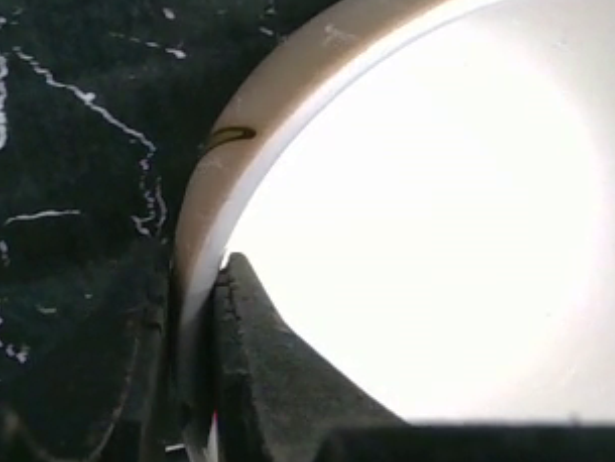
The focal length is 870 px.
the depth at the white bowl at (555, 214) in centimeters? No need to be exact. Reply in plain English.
The white bowl at (555, 214) is at a depth of 17 centimeters.
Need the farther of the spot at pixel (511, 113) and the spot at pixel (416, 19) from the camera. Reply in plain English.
Depth comparison of the spot at pixel (511, 113) and the spot at pixel (416, 19): the farther is the spot at pixel (511, 113).
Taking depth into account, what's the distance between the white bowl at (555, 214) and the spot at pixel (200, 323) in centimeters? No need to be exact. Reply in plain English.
The white bowl at (555, 214) and the spot at pixel (200, 323) sit about 8 centimeters from each other.
